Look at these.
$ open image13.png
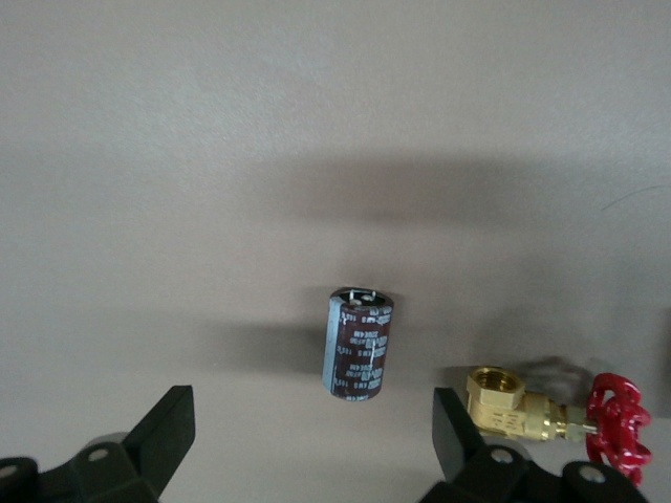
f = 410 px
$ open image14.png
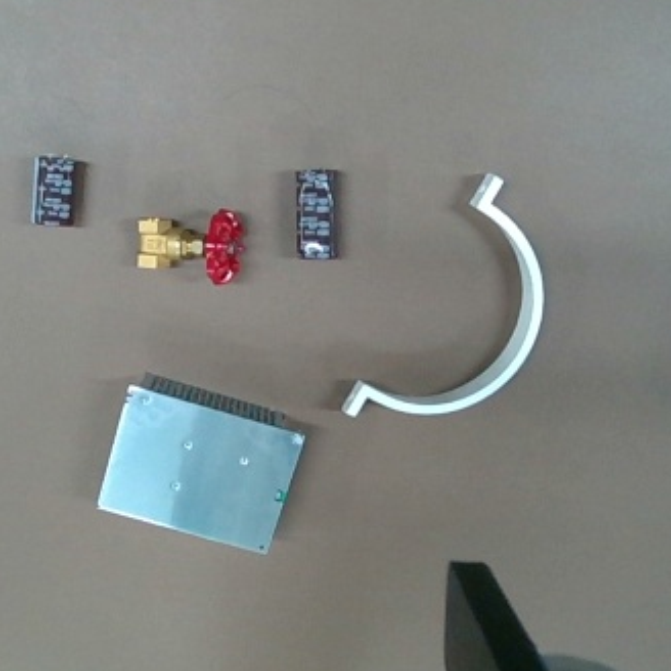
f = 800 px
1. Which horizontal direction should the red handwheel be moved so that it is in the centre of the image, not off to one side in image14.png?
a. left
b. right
b.
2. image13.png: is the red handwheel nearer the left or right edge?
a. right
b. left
a.
